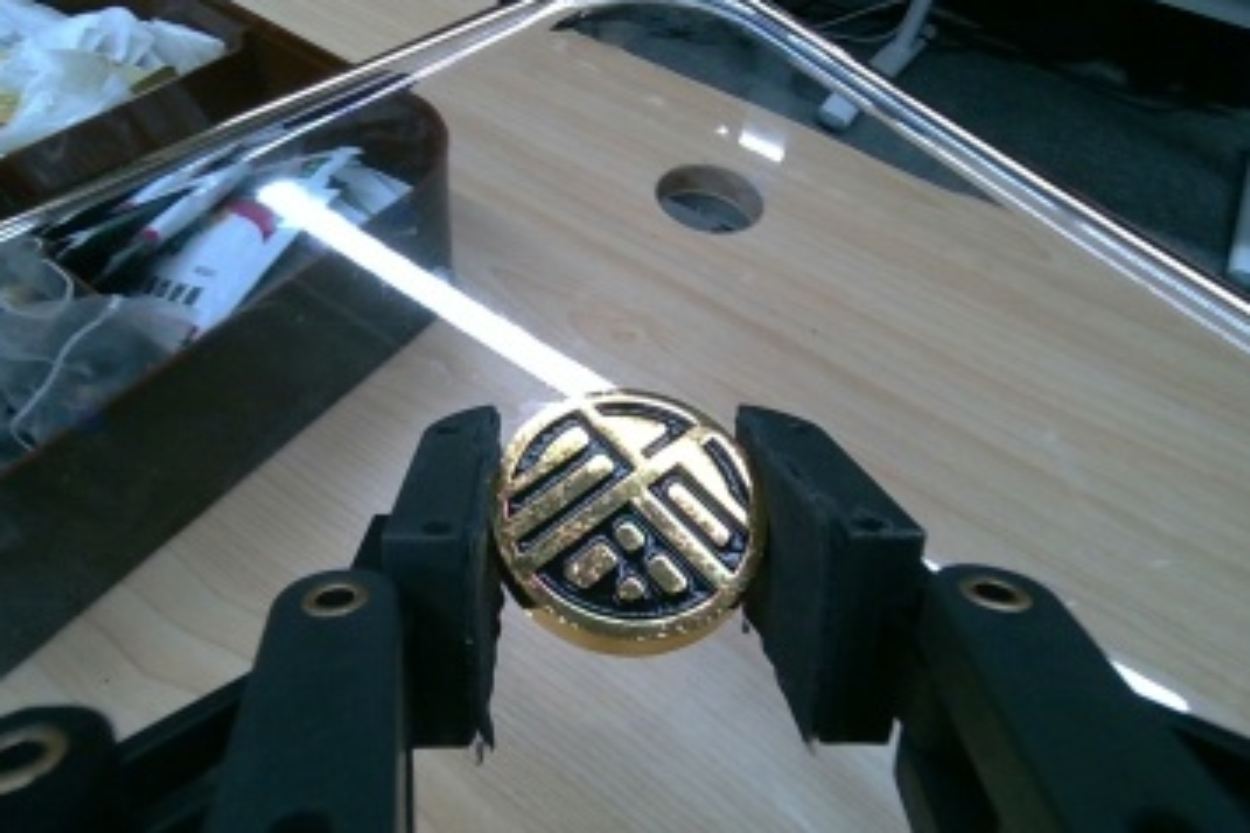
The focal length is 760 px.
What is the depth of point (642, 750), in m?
0.206
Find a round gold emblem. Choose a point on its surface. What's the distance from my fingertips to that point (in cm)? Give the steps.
Where the fingertips would meet: at (612, 457), depth ≈ 11.2 cm
Round gold emblem: at (628, 526), depth ≈ 8.7 cm
Forward = object depth - fingertip depth = 8.7 - 11.2 = -2.5 cm
Right of the fingertips ≈ 0.0 cm
Down from the fingertips ≈ 0.7 cm
Total distance = √(forward² + right² + down²) = √((-2.5)² + 0.0² + 0.7²) = 2.6 cm
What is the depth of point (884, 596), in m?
0.072
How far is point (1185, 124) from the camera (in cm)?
161.2
